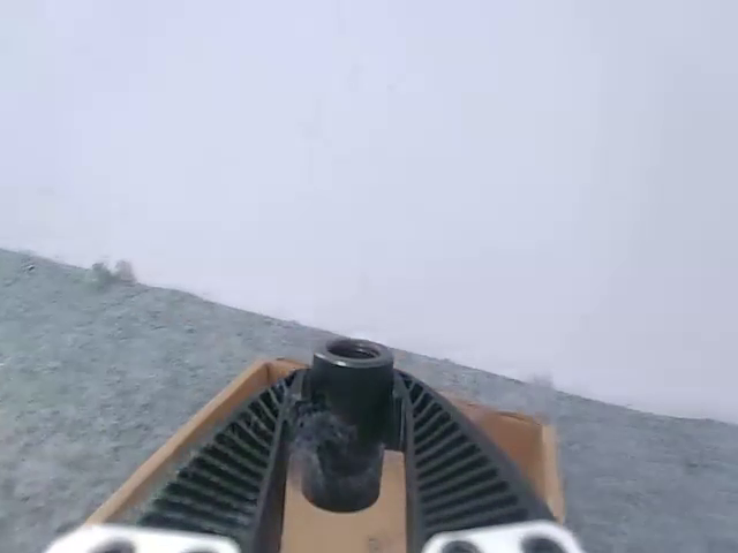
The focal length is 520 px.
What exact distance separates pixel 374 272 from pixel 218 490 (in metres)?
0.346

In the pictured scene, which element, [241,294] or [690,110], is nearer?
[690,110]

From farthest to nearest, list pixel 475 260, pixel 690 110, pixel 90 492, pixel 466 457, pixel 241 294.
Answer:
pixel 241 294 → pixel 475 260 → pixel 690 110 → pixel 90 492 → pixel 466 457

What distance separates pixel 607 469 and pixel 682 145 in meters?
0.207

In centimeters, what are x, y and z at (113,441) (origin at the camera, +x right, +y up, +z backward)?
(-14.8, -9.2, -29.0)

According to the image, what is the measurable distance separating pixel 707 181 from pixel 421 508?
33.9 cm

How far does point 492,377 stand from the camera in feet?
1.350

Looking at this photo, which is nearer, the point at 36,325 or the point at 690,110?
the point at 690,110

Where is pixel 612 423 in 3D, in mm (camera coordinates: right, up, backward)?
(159, -100, -355)

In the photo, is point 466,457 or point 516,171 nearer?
point 466,457

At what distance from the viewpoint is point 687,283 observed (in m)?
0.358

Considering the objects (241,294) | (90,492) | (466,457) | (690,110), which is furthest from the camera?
(241,294)

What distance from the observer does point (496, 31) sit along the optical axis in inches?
13.50

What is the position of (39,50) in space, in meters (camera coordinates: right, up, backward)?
(-0.303, 0.203, -0.461)

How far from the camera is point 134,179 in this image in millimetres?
476

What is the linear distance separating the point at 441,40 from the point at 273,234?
20.4cm

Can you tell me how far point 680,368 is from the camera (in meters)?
0.376

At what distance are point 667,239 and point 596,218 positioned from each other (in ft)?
0.154

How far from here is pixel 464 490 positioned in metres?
0.086

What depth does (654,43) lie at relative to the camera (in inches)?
12.56

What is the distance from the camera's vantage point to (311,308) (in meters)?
0.458

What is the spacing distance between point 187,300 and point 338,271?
15.3cm

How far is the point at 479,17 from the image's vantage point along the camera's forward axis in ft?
1.127
